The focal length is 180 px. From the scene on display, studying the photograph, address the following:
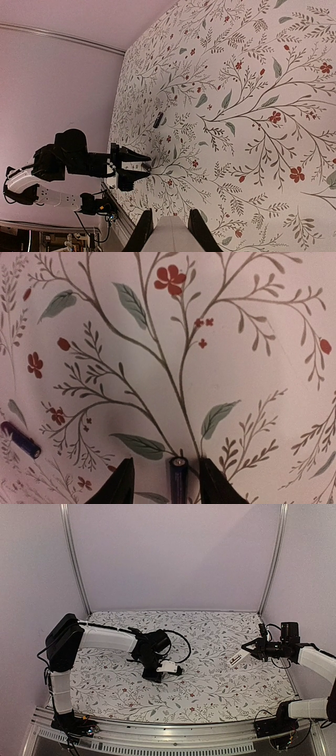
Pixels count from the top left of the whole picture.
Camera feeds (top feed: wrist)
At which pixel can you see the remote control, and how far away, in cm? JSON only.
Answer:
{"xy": [158, 120], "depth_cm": 44.2}

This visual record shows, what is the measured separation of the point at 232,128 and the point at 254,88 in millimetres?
68

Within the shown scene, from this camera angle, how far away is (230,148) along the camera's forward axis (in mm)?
252

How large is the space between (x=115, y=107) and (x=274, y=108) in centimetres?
77.2

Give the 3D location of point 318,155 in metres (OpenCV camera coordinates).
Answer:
(0.159, 0.032, 0.143)

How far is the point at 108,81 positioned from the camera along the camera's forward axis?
3.001 ft

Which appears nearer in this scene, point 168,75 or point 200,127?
point 200,127

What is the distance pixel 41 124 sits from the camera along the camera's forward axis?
728mm

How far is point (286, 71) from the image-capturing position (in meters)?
0.188

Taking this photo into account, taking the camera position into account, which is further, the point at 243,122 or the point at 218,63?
the point at 218,63

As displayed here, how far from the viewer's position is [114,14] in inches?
23.91

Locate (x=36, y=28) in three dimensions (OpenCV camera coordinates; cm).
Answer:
(-69.8, -51.0, 67.0)

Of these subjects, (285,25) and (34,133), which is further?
(34,133)

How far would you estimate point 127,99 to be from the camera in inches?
27.81

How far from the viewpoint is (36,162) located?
0.348m

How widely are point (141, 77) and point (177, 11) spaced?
258 mm

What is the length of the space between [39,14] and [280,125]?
3.186ft

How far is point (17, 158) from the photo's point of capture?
0.650 metres
